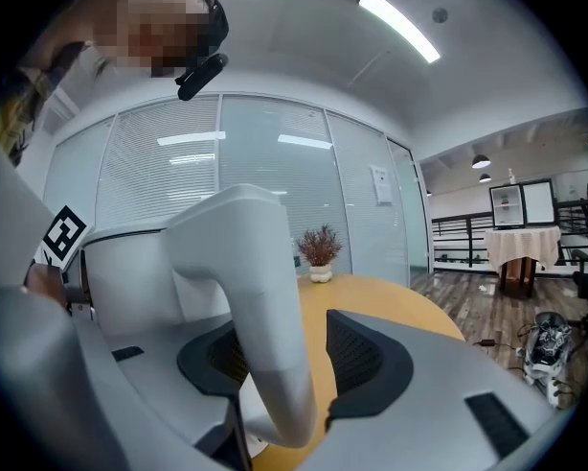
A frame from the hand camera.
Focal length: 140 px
**In three-dimensional space, how far apart are the surface at (271, 188) and the surface at (401, 164) in millimetres? Tell me briefly.**
About 2183mm, straight-line.

**what depth is the surface at (401, 164) at
[millimetres] Tell me briefly.**
1852mm, roughly.

**What is the distance between the camera and the surface at (271, 188) in millimetres? Answer in a sentence.**
That's 1064mm.

**Are the camera and the surface at (383, 265) more than 900mm apart?**
Yes

**What is the distance between the surface at (383, 265) and the surface at (278, 114), measured point to point in millimetres? Tell me briefly.**
roughly 1909mm

**Estimate the distance that separates the surface at (305, 310) and the surface at (312, 205). [millimetres] Tell me briefly.**
Close to 907mm.

**Roughly how much farther back than the surface at (317, 301) is the surface at (278, 114) in millimetres? Tell me briefly.**
647mm behind.

**Is distance camera to the surface at (312, 205) smaller than 3000mm?**
Yes

